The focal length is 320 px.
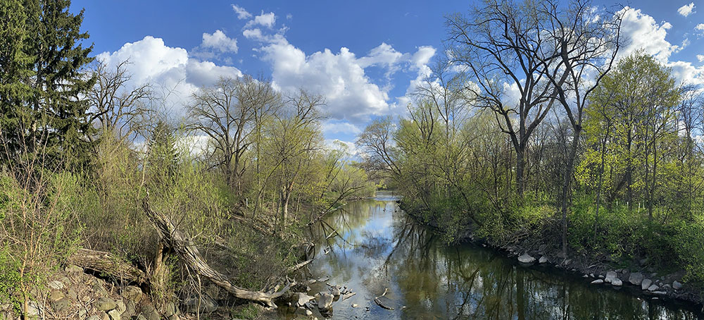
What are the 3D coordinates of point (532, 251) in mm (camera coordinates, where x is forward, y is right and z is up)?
(15266, 8504, -4293)

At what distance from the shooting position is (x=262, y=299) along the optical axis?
8906 mm

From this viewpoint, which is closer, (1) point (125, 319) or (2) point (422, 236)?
(1) point (125, 319)

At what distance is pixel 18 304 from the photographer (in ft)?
16.4

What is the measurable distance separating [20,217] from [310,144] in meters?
13.9

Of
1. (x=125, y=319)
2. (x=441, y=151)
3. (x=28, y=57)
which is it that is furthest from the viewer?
(x=441, y=151)

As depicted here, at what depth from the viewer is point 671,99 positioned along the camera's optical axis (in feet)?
44.5

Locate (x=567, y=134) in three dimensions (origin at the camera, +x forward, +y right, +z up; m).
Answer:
(25.25, 16.81, 1.95)

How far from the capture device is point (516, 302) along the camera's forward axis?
412 inches

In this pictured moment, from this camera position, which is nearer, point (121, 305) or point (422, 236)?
point (121, 305)

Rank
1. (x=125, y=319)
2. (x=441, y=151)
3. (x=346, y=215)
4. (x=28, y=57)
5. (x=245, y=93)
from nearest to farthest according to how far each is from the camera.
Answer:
1. (x=125, y=319)
2. (x=28, y=57)
3. (x=441, y=151)
4. (x=245, y=93)
5. (x=346, y=215)

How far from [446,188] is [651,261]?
1125 cm

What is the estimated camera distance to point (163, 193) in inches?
302

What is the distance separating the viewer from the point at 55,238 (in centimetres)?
574

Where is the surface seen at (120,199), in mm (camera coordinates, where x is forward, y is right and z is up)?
(7875, -5635, -949)

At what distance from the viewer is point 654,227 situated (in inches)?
438

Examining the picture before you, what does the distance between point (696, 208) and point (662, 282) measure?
2685mm

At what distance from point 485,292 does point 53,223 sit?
12.1m

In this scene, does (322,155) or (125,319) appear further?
(322,155)

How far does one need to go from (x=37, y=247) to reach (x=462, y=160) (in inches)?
764

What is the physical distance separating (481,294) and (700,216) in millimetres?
6558

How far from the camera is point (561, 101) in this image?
14.1 metres

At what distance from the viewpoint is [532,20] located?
15875 mm
